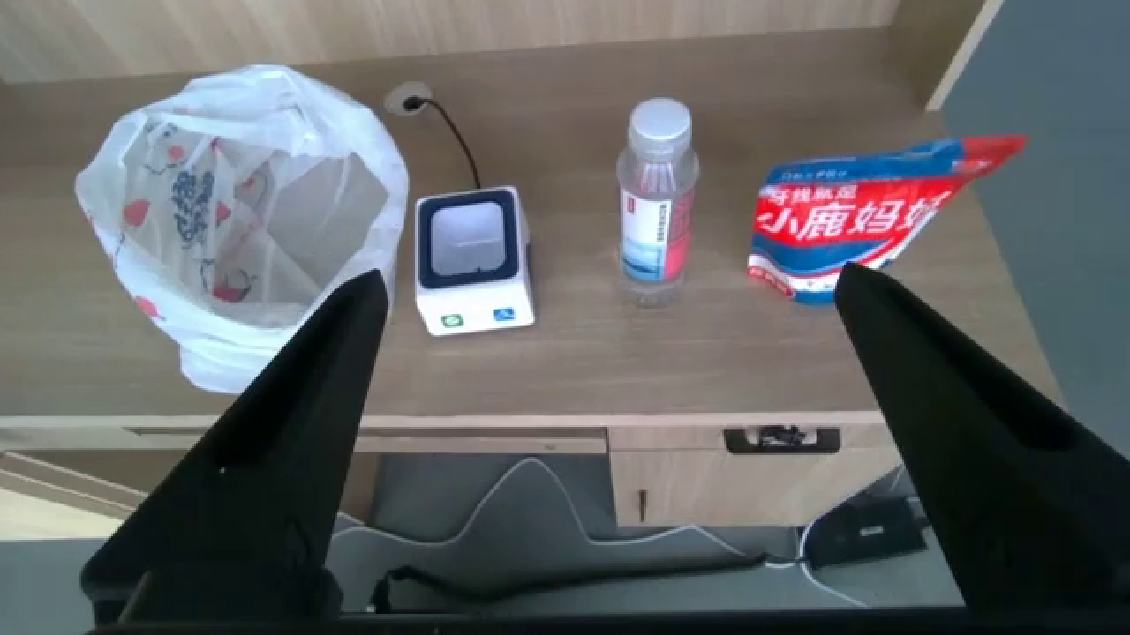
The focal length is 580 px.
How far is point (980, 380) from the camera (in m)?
0.086
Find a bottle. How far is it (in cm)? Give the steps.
Pixel: (657, 166)
Edges: (622, 201), (693, 201)
Apparent size = 693 − 622 = 71 px
Real size ≈ 4.8 cm
Distance = focal length × real size ÷ apparent size = 580 × 4.8 ÷ 71 = 39.2 cm
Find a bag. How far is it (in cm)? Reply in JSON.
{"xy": [241, 186], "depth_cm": 60.6}
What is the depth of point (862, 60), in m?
0.664
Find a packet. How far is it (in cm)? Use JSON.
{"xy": [844, 205], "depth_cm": 42.0}
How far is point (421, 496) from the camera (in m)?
1.162
